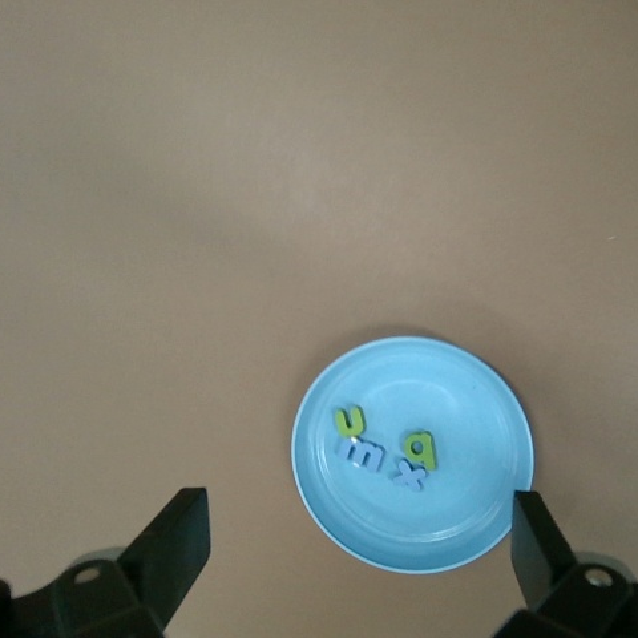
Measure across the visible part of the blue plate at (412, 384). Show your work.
True size ≈ 19.7 cm
Edges: (362, 558), (460, 349)
Apparent size = sqrt((460 - 362)^2 + (558 - 349)^2) = 231 px
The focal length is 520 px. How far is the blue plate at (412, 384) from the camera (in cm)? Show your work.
Depth = focal length * true size / apparent size = 520 * 19.7 / 231 = 44.3 cm
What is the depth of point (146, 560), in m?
0.115
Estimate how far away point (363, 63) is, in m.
0.426
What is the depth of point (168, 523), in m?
0.127
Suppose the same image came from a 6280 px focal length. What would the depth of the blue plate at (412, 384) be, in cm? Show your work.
Depth = focal length * true size / apparent size = 6280 * 19.7 / 231 = 535.6 cm
